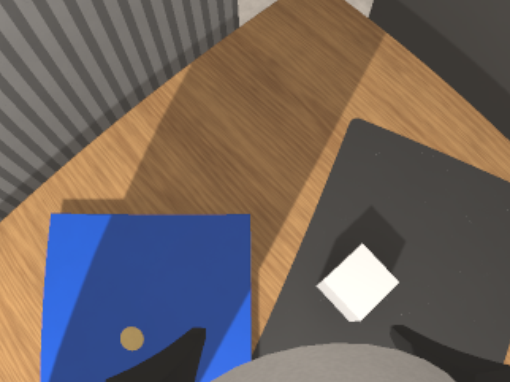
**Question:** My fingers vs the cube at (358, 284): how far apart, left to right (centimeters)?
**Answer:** Right 7.3 cm

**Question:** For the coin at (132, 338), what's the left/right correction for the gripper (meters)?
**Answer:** Left 0.142 m

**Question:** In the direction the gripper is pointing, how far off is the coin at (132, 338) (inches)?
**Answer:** 10.2 in

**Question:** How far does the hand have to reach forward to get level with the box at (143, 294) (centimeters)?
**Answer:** 27.8 cm

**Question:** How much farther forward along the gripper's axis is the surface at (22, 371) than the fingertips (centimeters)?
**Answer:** 26.1 cm

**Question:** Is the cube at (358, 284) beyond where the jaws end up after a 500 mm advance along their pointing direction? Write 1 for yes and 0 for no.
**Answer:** 0

